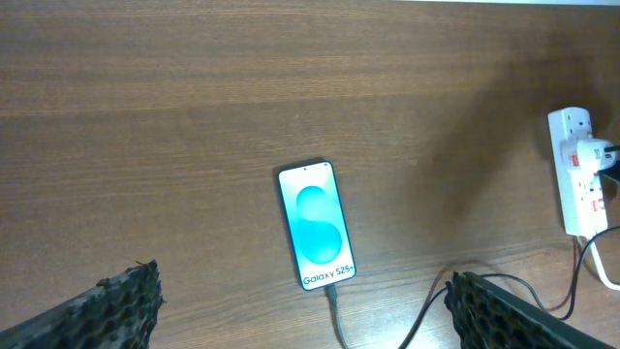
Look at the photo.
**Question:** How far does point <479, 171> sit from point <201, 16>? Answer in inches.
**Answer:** Straight line: 18.1 in.

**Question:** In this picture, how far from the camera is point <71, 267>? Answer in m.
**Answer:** 0.352 m from the camera.

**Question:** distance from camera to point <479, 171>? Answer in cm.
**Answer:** 48.7 cm or so.

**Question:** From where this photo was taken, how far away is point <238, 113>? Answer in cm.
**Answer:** About 41.1 cm from the camera.

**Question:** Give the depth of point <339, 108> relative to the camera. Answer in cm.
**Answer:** Maybe 44.4 cm.

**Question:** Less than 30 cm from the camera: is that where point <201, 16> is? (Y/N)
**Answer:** N

